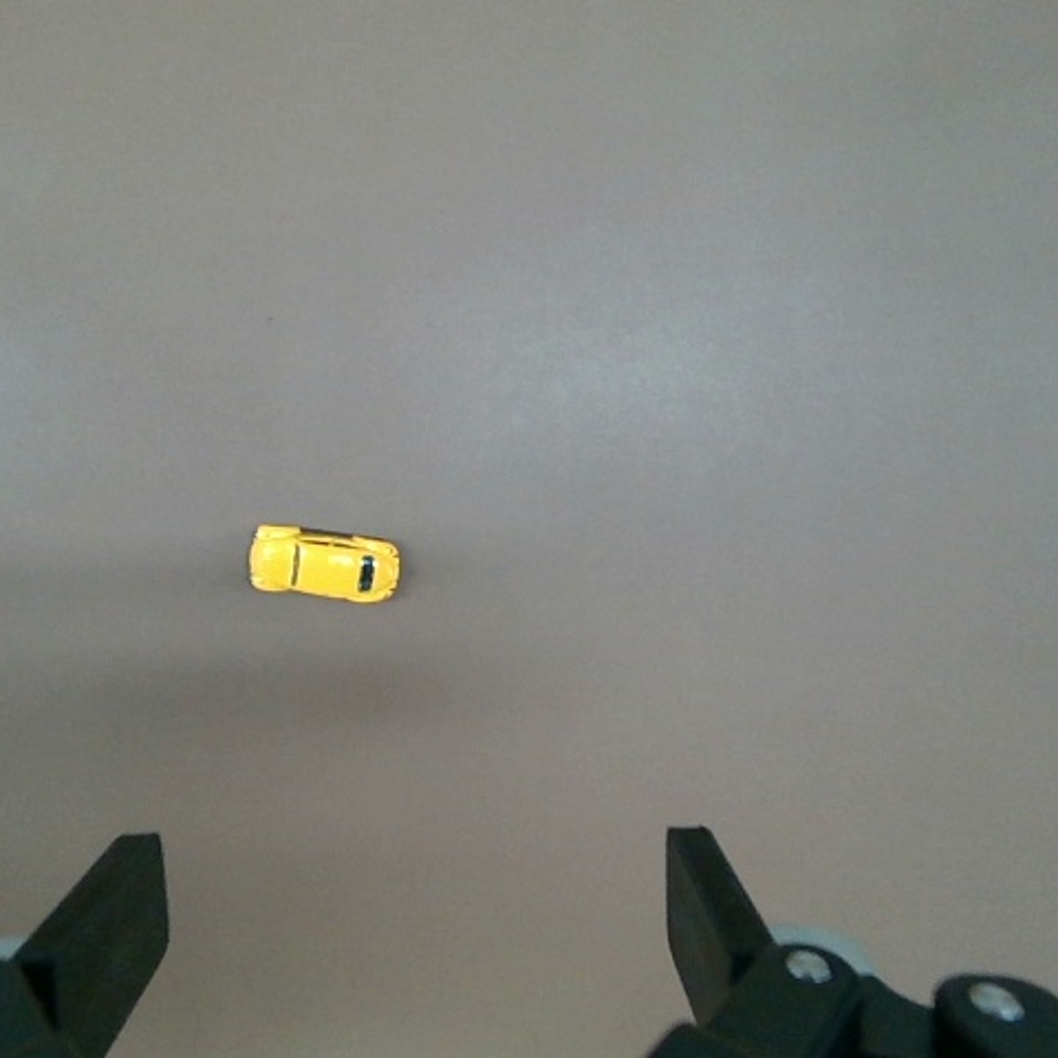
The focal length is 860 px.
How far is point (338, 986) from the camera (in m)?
0.650
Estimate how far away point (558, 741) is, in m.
0.630
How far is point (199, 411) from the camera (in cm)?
60.8
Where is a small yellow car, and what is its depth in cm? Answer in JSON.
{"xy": [325, 563], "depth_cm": 57.9}
